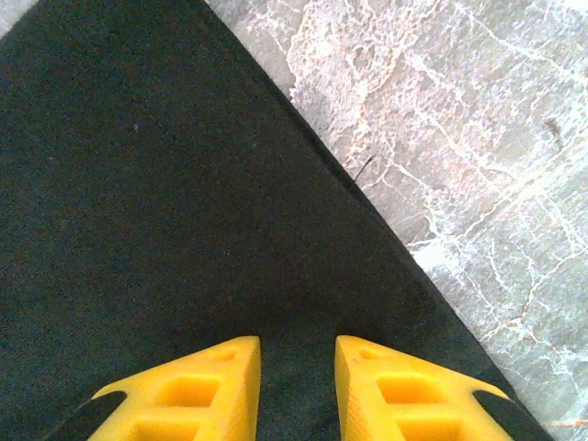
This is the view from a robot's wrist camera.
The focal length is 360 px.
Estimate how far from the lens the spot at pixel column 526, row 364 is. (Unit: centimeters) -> 11.6 cm
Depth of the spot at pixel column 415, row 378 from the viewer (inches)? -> 2.8 in
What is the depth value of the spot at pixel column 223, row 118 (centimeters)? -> 8.6 cm
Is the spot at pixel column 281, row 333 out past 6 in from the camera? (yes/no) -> no
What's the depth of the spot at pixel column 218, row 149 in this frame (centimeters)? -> 8.8 cm
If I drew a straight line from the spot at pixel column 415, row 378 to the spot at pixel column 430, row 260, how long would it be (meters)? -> 0.043 m
